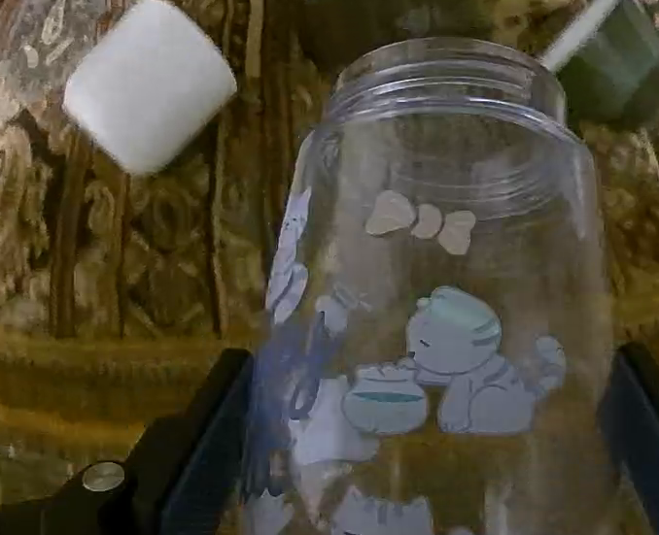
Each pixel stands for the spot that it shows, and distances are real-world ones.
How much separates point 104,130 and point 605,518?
0.242 m

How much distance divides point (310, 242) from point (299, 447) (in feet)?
0.109

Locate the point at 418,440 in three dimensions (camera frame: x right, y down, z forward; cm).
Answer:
(1.2, 2.4, 7.9)

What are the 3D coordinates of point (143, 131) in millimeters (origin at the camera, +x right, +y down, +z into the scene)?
(-85, -59, 257)

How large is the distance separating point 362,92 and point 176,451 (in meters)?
0.071

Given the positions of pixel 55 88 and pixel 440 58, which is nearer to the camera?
pixel 440 58

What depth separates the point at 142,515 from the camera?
77mm

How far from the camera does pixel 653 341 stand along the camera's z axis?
21.4cm

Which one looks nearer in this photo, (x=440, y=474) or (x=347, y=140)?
(x=440, y=474)

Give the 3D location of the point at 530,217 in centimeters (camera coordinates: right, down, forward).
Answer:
(3.2, -0.8, 9.0)

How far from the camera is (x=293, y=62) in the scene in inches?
11.89

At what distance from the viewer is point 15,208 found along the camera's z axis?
11.96 inches

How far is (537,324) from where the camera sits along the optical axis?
0.277 feet

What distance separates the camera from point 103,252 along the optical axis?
0.281 meters

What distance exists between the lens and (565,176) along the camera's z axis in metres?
0.097

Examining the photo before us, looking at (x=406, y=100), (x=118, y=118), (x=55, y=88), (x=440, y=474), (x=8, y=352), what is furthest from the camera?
(x=55, y=88)

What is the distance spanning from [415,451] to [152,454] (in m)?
0.040

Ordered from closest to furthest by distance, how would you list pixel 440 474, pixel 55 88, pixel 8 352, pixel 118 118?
1. pixel 440 474
2. pixel 118 118
3. pixel 8 352
4. pixel 55 88

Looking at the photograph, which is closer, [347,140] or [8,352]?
[347,140]

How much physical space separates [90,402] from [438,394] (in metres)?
0.218

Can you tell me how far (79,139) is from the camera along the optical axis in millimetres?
313

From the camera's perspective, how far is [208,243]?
10.66 inches

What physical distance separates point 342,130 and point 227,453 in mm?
61
